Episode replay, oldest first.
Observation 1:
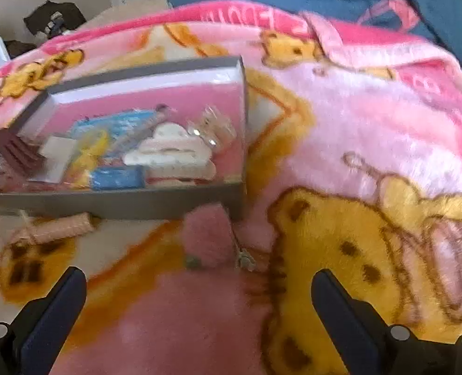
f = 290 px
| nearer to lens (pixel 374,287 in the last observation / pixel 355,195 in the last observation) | pixel 374,287 in the last observation |
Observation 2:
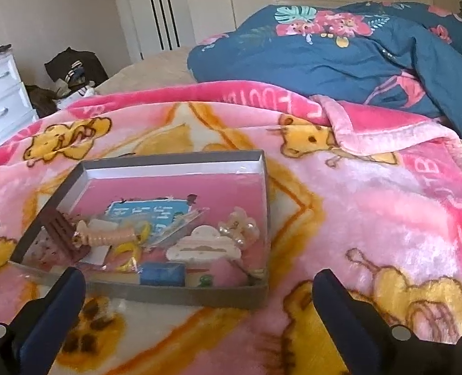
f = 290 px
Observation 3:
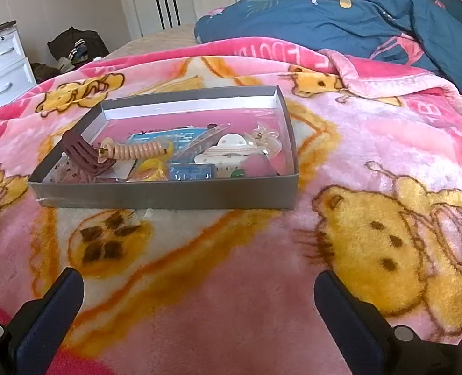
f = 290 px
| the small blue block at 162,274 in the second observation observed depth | 0.255 m |
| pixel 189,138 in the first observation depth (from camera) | 0.240 m |
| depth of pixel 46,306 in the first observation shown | 0.071 m |
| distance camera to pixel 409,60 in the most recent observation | 0.521 m |
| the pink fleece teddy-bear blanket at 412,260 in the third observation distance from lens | 0.196 m |
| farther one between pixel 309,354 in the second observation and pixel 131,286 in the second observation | pixel 131,286 in the second observation |
